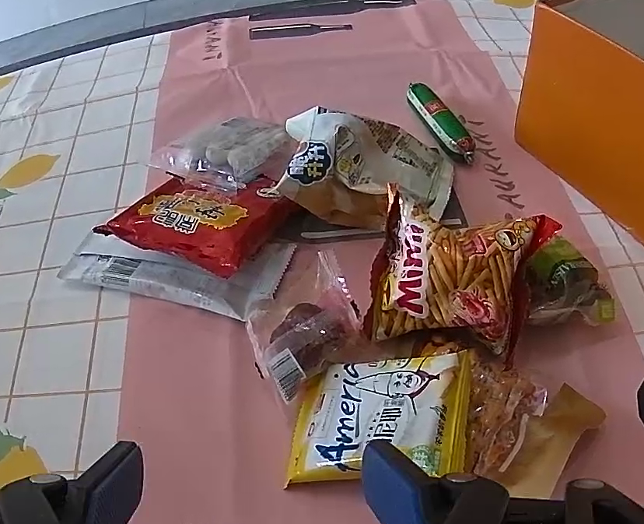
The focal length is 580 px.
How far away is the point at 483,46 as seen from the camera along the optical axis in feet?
1.663

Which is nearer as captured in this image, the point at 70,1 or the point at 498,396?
the point at 498,396

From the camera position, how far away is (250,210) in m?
0.327

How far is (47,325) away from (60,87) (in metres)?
0.287

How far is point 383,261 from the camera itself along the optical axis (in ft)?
0.936

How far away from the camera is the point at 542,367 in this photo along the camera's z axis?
0.286m

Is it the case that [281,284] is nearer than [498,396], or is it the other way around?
[498,396]

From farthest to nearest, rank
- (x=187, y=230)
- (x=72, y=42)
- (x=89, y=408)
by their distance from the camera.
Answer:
(x=72, y=42)
(x=187, y=230)
(x=89, y=408)

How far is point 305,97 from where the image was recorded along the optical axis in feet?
1.474

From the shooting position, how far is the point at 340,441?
242 millimetres

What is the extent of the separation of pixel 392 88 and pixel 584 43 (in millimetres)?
174

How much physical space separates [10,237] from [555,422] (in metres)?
0.362

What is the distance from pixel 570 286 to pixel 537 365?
0.045 meters

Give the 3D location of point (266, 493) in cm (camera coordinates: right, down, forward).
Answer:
(-2.4, 10.4, 24.8)

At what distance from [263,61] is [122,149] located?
14.9 cm

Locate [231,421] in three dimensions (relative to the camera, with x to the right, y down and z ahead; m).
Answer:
(-0.044, 0.078, 0.273)

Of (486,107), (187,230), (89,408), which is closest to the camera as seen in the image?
(89,408)

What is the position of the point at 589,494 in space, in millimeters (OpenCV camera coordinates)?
(48, 39, 87)

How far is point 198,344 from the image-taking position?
0.303m

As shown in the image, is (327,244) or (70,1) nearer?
(327,244)

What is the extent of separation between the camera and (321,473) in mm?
237

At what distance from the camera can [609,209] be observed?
14.07 inches
